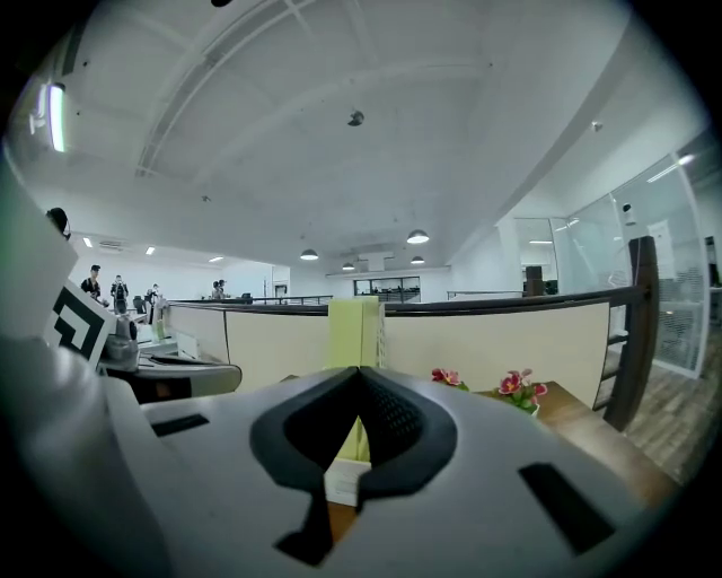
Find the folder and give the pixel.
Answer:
[353, 332]

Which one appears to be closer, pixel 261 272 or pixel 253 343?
pixel 253 343

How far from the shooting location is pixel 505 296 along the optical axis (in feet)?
5.447

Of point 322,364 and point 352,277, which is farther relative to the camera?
point 352,277

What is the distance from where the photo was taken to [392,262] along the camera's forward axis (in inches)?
270.47

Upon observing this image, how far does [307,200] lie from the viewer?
3.874 meters

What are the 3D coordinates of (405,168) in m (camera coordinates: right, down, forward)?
(0.851, -2.304, 2.897)

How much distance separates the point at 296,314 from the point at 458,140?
11.190ft

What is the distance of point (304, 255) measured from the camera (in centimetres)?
457.2

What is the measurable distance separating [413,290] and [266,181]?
596.9cm

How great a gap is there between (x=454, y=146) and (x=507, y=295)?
2.552 m

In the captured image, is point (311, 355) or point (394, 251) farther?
point (394, 251)

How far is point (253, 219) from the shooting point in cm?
414.7

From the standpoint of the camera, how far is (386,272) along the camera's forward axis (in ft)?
22.616

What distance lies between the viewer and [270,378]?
27.40 inches

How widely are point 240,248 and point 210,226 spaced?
1.080 meters

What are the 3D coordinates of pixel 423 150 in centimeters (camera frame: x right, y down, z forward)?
(106.4, -234.8, 239.3)

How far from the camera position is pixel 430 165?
8.990ft
